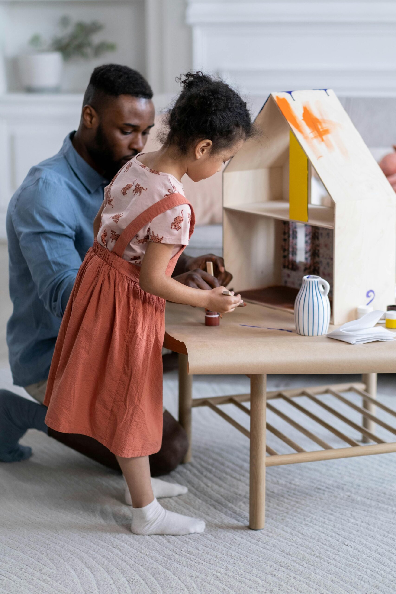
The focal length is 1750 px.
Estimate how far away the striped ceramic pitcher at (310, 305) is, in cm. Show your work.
Endpoints: (311, 275), (311, 336)
True span ≈ 14.8 cm
Apparent span = 336 − 275 = 61 px
Distance from the camera = focal length × true span ÷ apparent span = 1750 × 14.8 ÷ 61 = 424.6 cm
